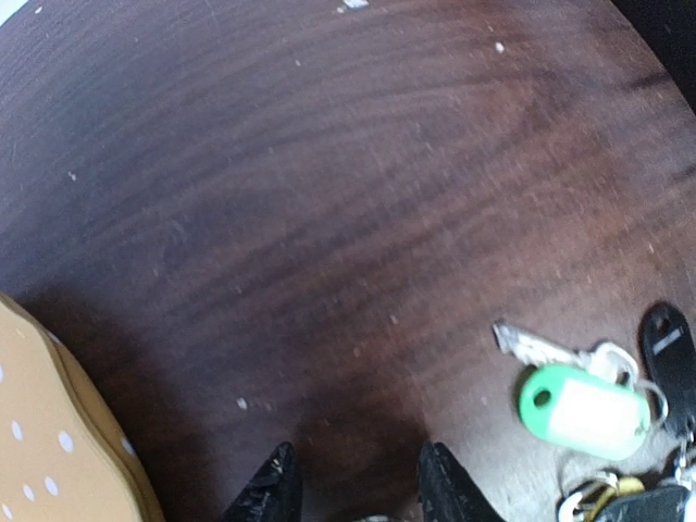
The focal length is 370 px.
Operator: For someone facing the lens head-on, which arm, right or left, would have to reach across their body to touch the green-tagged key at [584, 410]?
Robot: right
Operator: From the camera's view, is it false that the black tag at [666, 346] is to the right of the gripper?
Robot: no
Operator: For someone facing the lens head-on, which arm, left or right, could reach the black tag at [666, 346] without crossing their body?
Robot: left
